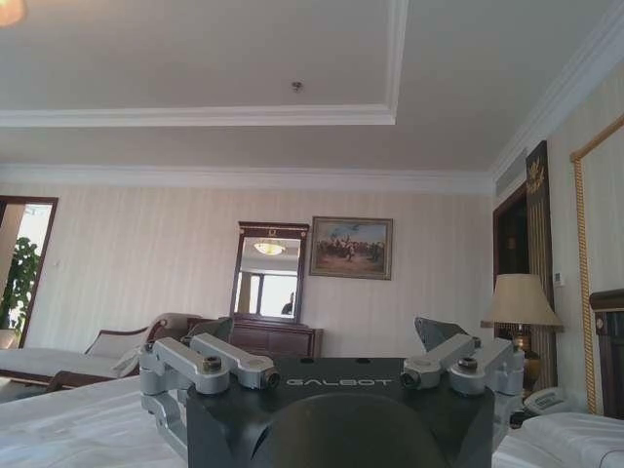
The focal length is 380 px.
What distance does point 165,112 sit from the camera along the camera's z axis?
10.379 feet

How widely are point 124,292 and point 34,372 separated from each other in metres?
1.038

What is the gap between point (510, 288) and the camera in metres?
2.158

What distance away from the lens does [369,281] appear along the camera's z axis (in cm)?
355.9

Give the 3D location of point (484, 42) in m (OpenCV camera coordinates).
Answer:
(0.925, -1.023, 2.000)

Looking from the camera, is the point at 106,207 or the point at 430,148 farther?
the point at 106,207

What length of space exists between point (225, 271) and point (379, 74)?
231.2 centimetres

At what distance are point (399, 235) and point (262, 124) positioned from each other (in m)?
1.607

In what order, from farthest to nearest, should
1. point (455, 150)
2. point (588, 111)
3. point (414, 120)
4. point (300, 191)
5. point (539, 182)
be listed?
1. point (300, 191)
2. point (455, 150)
3. point (414, 120)
4. point (539, 182)
5. point (588, 111)

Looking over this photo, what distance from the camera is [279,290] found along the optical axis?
3.652 metres

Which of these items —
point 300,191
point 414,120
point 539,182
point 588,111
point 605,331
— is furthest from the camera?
point 300,191

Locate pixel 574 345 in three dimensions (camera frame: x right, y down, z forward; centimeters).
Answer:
(138.0, 56.7, 196.8)

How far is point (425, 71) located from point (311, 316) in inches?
89.24

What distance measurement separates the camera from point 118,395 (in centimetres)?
135.6

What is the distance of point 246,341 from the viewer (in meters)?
3.173

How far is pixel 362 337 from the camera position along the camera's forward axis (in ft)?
11.345

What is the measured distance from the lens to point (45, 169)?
4.395 m

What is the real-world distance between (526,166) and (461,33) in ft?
3.931

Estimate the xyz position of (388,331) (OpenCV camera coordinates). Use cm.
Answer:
(71.9, 85.0, 343.4)

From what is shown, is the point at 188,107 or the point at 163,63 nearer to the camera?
the point at 163,63

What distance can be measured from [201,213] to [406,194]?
208.0cm

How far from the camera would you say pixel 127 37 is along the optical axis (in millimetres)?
2332

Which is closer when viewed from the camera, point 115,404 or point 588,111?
point 115,404
